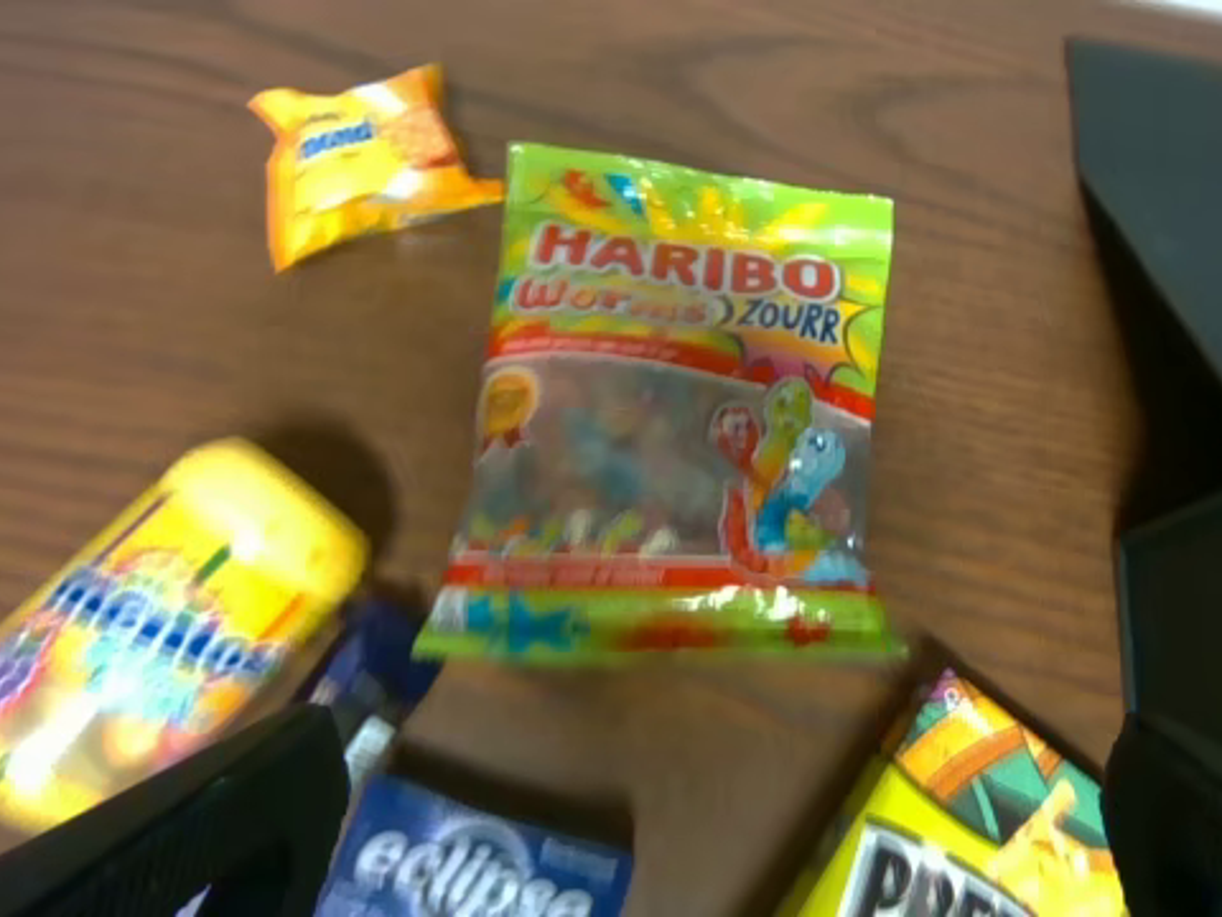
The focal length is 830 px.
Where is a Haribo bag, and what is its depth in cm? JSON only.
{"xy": [665, 533], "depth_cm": 25.3}
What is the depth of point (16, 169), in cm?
29.0
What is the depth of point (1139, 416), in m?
0.32
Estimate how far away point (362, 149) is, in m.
0.28
